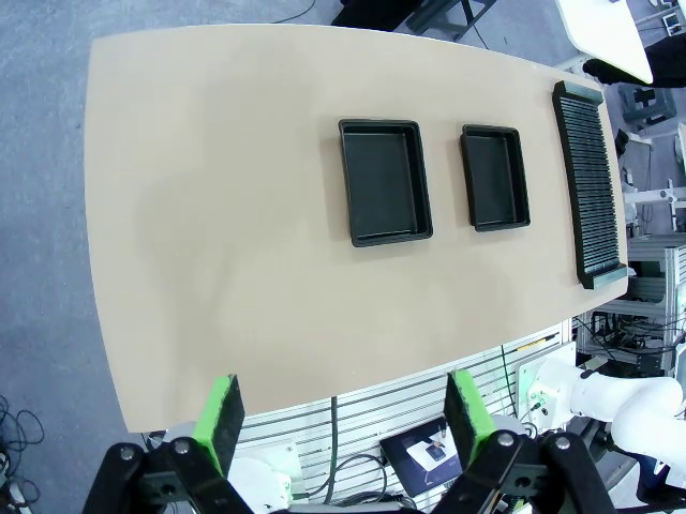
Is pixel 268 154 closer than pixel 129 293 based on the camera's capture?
No

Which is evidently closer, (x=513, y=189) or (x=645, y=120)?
(x=513, y=189)

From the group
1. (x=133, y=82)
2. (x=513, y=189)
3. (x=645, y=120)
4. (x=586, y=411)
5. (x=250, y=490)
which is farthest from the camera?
(x=645, y=120)

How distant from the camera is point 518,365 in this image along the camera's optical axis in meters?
0.89

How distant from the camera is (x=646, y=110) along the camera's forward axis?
2.23 meters

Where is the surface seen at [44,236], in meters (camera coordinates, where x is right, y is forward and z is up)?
(-1.088, 1.103, 0.095)

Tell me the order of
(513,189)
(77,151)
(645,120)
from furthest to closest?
(645,120) → (77,151) → (513,189)

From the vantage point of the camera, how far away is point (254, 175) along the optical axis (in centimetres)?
52.9

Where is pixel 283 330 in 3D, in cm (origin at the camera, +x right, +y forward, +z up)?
(-8.7, 55.0, -9.9)

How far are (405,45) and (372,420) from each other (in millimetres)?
736

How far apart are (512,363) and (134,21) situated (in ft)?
5.80

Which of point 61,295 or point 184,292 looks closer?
point 184,292

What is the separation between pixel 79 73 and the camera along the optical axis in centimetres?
110.2

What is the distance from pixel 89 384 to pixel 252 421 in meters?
0.95

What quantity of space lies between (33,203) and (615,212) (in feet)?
6.16

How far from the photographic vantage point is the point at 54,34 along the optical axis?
1030mm

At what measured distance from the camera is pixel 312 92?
1.820 feet

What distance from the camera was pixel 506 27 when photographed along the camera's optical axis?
1.86 metres

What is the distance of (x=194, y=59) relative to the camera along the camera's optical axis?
1.604 feet

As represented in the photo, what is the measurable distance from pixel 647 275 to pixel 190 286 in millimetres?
2220

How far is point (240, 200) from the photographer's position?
524 millimetres

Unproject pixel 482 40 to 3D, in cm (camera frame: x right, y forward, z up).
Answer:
(77.0, 179.4, 123.1)

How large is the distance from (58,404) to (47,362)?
17.2 cm
